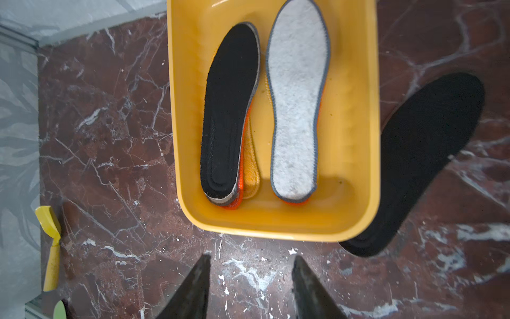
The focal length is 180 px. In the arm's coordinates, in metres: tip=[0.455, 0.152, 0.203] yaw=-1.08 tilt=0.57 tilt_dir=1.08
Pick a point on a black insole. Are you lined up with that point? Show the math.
Black insole: pixel (424, 154)
Going straight down, the gripper lands at: (289, 199)
Gap right in the image ≈ 0.156 m
Gap up in the image ≈ 0.058 m
Image right, in the arm's axes = (cos(yaw), sin(yaw)) = (cos(-1.08), sin(-1.08)) = (0.471, -0.882)
Image up, in the arm's axes = (-sin(yaw), cos(yaw)) = (0.882, 0.471)
Move = gap right · image right + gap up · image up = 0.156 · (0.471, -0.882) + 0.058 · (0.882, 0.471) = (0.125, -0.110) m
New position = tip + move = (0.455, 0.152) + (0.125, -0.110) = (0.580, 0.042) m
Distance to move = √(0.125² + (-0.110)²) = 0.167 m
Lined up (within 0.02 m)? 0.167 ≥ 0.02, so no
